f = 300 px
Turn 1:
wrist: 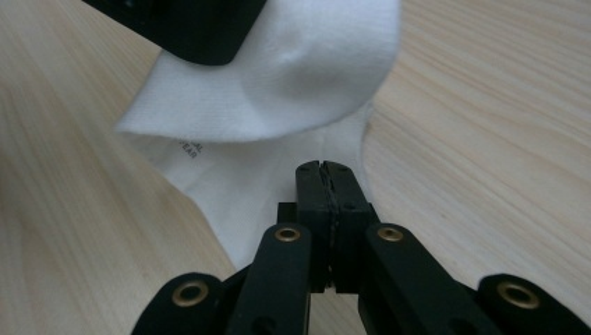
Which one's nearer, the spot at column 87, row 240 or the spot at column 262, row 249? the spot at column 262, row 249
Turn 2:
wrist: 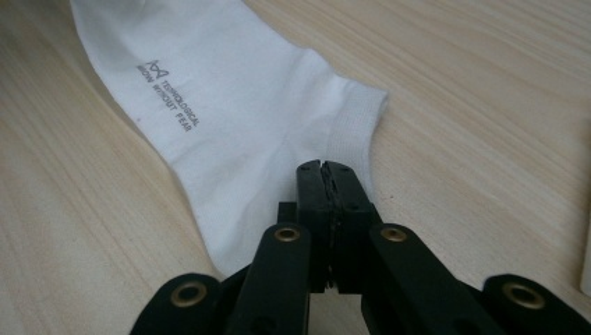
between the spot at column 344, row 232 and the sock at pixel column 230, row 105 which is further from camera the sock at pixel column 230, row 105
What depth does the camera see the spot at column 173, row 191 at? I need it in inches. 4.7 inches
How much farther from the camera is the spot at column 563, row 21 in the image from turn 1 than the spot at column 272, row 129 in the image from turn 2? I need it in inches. 2.4 inches
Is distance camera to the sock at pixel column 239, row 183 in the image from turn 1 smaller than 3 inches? no
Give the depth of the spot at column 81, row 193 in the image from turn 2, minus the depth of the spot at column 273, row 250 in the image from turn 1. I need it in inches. 2.2 inches
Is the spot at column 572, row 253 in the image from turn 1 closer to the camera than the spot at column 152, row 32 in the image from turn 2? yes
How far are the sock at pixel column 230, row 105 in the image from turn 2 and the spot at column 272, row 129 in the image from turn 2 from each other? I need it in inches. 0.8 inches
